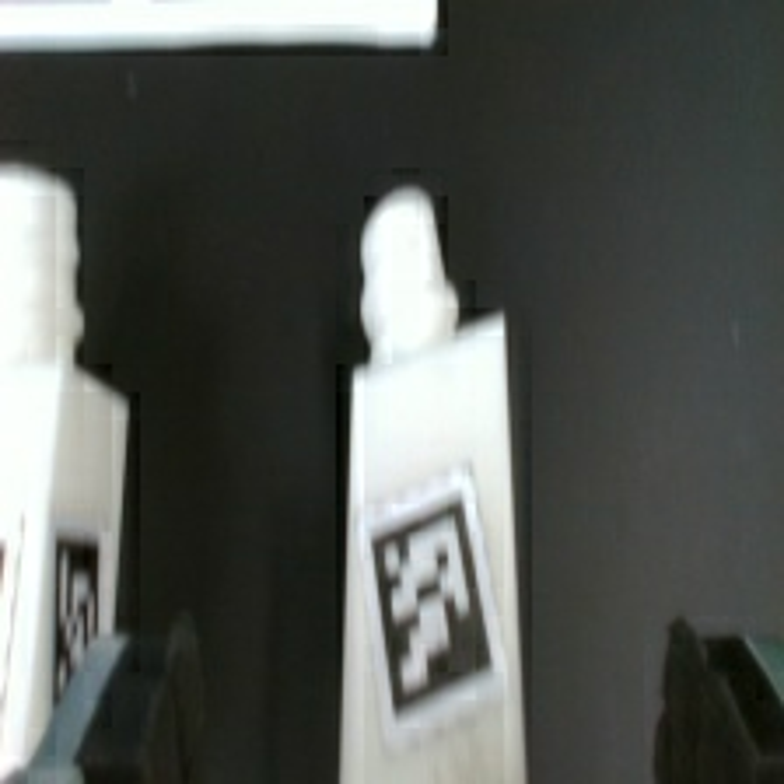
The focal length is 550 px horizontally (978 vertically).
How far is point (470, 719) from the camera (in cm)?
10.4
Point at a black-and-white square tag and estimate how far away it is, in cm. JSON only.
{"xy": [435, 631], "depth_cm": 10.8}
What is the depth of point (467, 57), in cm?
18.8
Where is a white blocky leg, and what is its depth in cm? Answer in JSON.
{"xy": [432, 656], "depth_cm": 10.7}
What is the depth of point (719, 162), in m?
0.18
